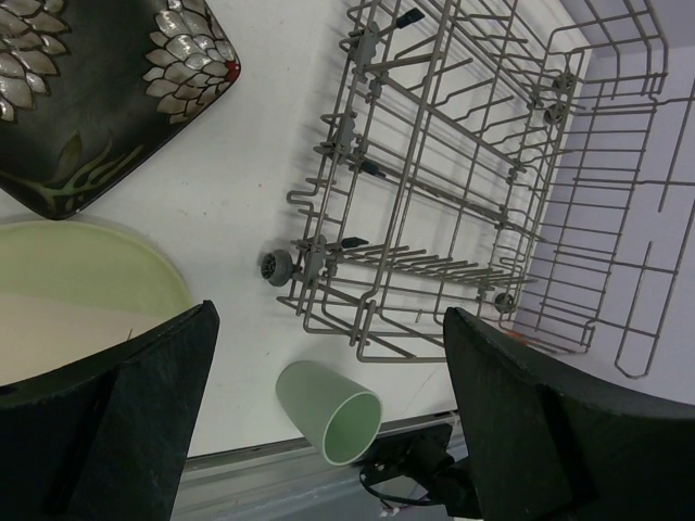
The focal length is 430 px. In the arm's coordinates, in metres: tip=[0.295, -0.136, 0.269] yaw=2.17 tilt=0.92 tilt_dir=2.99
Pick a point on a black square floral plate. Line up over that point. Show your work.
Black square floral plate: pixel (104, 78)
Spot straight below the gripper: (124, 221)
Gap right in the picture ≈ -0.004 m
Gap up in the picture ≈ 0.104 m
Picture right, in the arm's axes = (cos(yaw), sin(yaw)) = (cos(2.17), sin(2.17)) = (-0.564, 0.826)
Picture up, in the arm's axes = (-sin(yaw), cos(yaw)) = (-0.826, -0.564)
Move = gap right × picture right + gap up × picture up = -0.004 × (-0.564, 0.826) + 0.104 × (-0.826, -0.564) = (-0.084, -0.062) m
New position = tip + move = (0.295, -0.136) + (-0.084, -0.062) = (0.211, -0.198) m
Distance to move = √((-0.084)² + (-0.062)²) = 0.104 m
Lined up before the move (within 0.02 m)? 0.104 ≥ 0.02, so no
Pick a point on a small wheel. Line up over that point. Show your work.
Small wheel: pixel (276, 265)
Spot straight below the gripper: (124, 221)
Gap right in the picture ≈ 0.116 m
Gap up in the picture ≈ -0.049 m
Picture right, in the arm's axes = (cos(yaw), sin(yaw)) = (cos(2.17), sin(2.17)) = (-0.564, 0.826)
Picture up, in the arm's axes = (-sin(yaw), cos(yaw)) = (-0.826, -0.564)
Move = gap right × picture right + gap up × picture up = 0.116 × (-0.564, 0.826) + (-0.049) × (-0.826, -0.564) = (-0.025, 0.123) m
New position = tip + move = (0.295, -0.136) + (-0.025, 0.123) = (0.270, -0.013) m
Distance to move = √((-0.025)² + 0.123²) = 0.126 m
Lined up before the move (within 0.02 m)? 0.126 ≥ 0.02, so no
